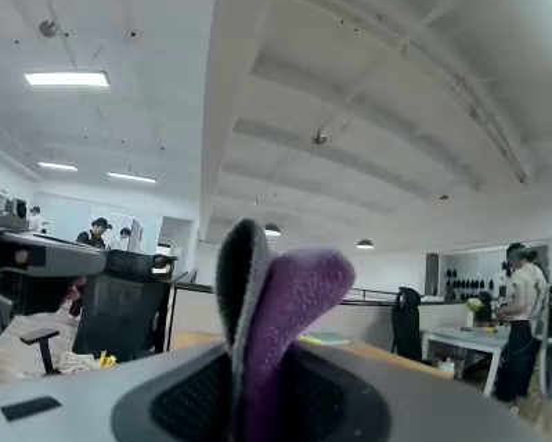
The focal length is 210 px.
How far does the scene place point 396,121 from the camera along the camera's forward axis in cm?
286.2

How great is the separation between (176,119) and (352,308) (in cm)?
377.6

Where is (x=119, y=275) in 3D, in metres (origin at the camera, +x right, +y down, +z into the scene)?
(-0.930, 0.319, 1.021)

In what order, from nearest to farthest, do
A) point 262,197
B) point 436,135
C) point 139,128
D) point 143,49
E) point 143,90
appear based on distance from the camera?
point 143,49
point 143,90
point 436,135
point 139,128
point 262,197

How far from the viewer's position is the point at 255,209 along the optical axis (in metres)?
6.19

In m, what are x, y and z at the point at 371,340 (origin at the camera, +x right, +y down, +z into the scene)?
(0.769, 0.923, 1.442)

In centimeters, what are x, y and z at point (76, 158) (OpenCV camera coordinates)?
(-505.4, -168.9, 388.7)

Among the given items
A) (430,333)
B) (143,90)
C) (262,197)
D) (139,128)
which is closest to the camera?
(430,333)

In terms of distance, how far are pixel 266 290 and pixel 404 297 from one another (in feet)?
5.69

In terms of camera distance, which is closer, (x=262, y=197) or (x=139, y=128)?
(x=139, y=128)

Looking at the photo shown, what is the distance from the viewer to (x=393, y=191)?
4.84 m

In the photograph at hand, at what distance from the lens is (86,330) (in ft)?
2.61

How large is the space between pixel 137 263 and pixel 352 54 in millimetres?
2875

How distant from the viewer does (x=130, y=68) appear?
6.874 ft

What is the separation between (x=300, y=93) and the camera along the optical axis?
2.58 m

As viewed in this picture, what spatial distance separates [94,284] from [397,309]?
79.75 inches

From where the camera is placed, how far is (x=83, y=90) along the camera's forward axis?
2.24m

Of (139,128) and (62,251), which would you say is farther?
(139,128)

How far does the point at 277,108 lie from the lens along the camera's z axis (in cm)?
303.7

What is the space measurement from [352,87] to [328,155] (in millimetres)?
1573

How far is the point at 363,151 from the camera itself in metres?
3.70

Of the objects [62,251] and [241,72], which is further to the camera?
[241,72]

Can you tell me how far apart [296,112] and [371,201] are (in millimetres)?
3520
